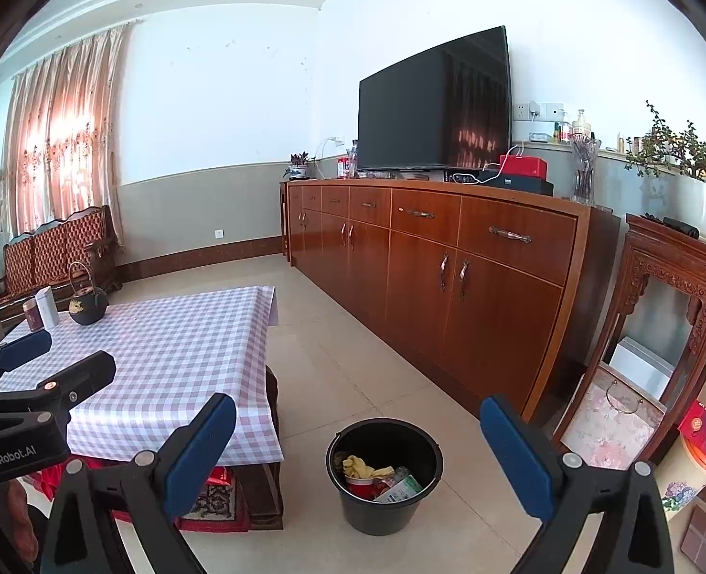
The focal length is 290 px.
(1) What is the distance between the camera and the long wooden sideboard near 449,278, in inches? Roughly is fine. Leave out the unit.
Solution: 37
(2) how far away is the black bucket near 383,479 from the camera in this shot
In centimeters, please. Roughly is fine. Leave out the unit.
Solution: 58
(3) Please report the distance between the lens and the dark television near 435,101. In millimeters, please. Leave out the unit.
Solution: 1158
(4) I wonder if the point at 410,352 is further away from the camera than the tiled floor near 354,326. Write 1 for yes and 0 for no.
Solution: 0
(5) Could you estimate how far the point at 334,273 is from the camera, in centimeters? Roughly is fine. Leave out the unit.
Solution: 184
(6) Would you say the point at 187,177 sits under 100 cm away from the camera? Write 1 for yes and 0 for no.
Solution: 0
